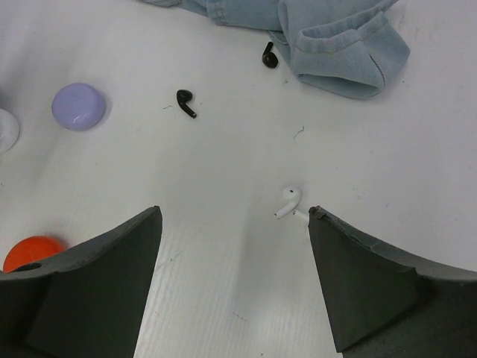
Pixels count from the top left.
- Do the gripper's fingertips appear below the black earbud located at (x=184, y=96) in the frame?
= yes
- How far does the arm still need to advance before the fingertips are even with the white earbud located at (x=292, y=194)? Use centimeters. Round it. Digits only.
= 7
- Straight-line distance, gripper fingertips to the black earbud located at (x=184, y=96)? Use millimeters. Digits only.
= 181
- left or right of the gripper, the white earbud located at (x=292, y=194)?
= right
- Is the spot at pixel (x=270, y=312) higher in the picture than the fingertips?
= no
